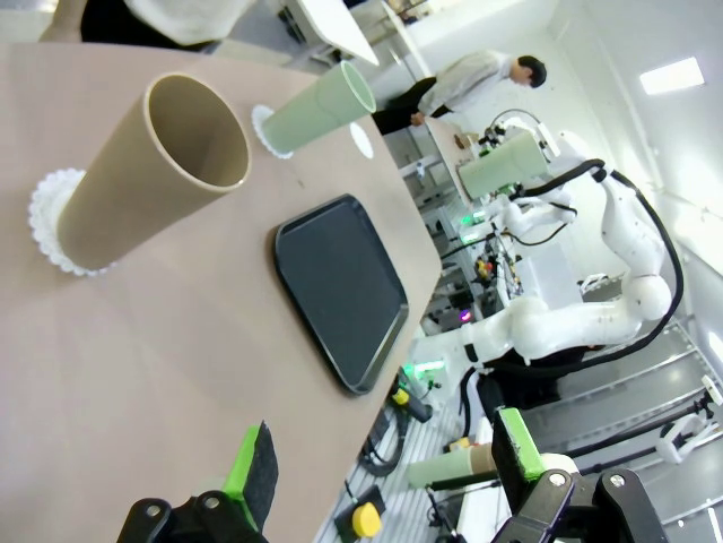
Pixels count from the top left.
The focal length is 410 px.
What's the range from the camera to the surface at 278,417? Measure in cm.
Close to 42.0cm.
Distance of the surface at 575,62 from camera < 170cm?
No
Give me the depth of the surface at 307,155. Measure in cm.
It's 69.2cm away.
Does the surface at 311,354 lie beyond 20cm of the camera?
Yes
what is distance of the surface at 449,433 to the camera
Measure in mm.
Roughly 1175mm.
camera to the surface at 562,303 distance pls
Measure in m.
Maybe 2.327m.
